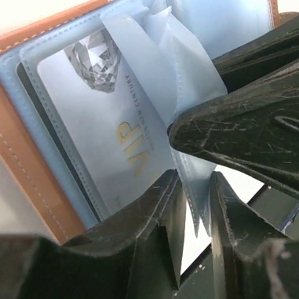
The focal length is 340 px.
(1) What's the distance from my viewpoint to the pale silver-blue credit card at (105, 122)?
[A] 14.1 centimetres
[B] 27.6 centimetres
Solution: [A]
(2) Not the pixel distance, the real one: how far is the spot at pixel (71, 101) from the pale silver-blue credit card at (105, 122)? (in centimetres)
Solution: 1.7 centimetres
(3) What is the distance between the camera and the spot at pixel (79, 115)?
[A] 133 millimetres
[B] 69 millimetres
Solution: [A]
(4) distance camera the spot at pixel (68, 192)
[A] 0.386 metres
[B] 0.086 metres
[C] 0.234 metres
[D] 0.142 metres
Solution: [D]
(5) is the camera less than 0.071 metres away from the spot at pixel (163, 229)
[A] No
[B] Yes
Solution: [A]
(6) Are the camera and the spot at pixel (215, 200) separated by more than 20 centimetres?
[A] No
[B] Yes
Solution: [A]
